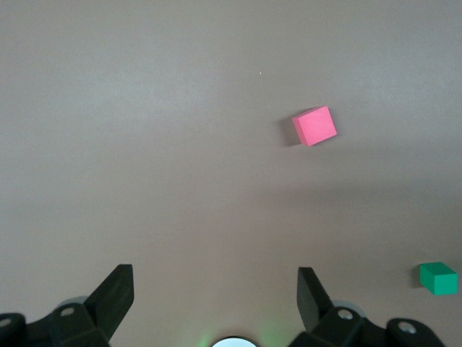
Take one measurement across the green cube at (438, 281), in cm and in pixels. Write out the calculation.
Physical size ≈ 7.0 cm
Endpoints: (438, 262), (438, 294)
Size in the image = 294 - 262 = 32 px
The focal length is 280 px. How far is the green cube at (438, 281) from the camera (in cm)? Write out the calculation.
Distance = focal length · physical size / size in the image = 280 · 7.0 / 32 = 61.2 cm
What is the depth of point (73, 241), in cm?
66.0
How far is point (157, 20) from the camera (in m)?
0.557
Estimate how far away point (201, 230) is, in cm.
64.7
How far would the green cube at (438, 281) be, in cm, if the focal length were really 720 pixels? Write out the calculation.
Distance = focal length · physical size / size in the image = 720 · 7.0 / 32 = 157.5 cm
